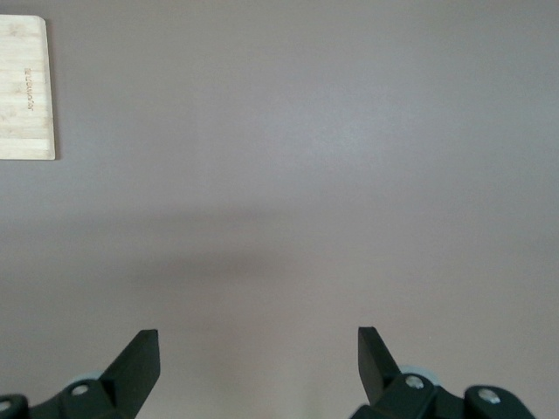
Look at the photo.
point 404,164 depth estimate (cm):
60.2
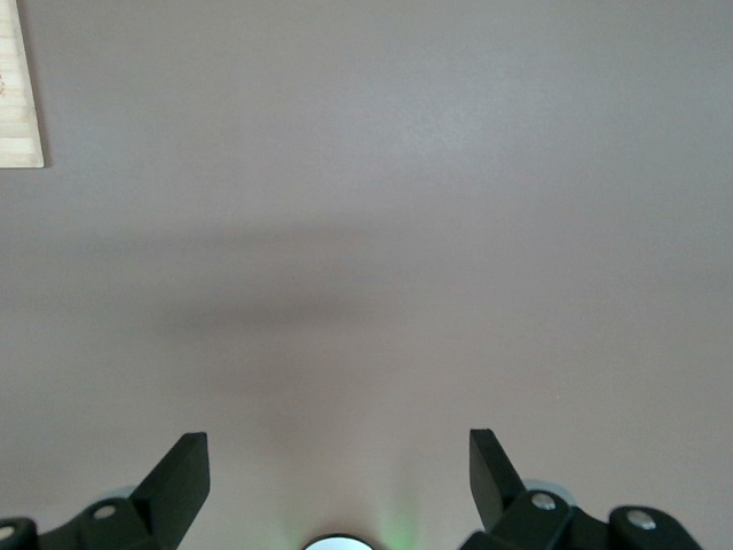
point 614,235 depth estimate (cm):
59.0
